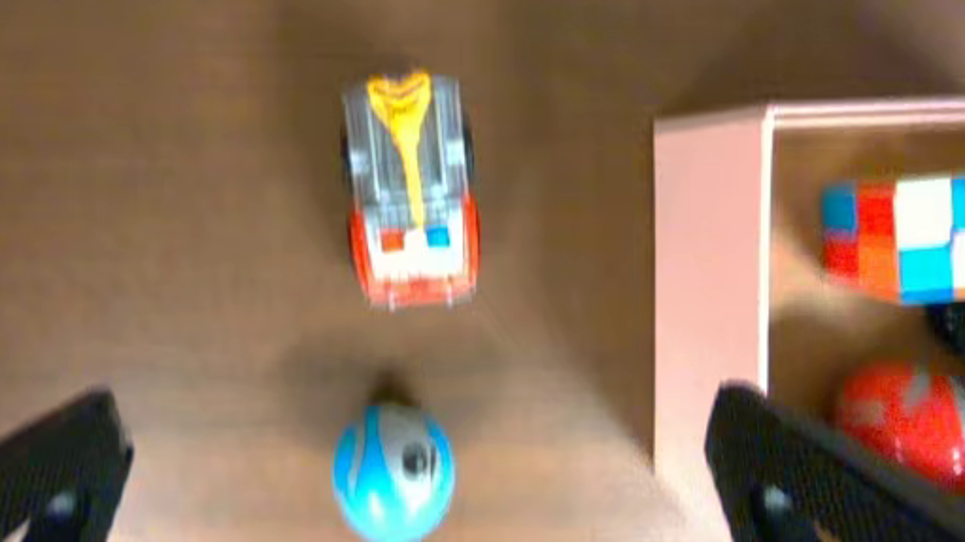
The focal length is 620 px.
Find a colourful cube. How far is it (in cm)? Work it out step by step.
Location: (914, 229)
Edges: (912, 177), (921, 302)
Apparent size = √((921 - 912)² + (302 - 177)²) = 125 px
Real size ≈ 5.7 cm
Distance = focal length · real size / apparent size = 620 · 5.7 / 125 = 28.3 cm
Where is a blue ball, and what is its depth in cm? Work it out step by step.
Location: (393, 459)
Edges: (333, 473), (454, 473)
Apparent size = 454 - 333 = 121 px
Real size ≈ 5.7 cm
Distance = focal length · real size / apparent size = 620 · 5.7 / 121 = 29.2 cm
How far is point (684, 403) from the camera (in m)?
0.289
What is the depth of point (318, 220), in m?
0.323
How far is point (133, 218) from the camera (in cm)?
32.1
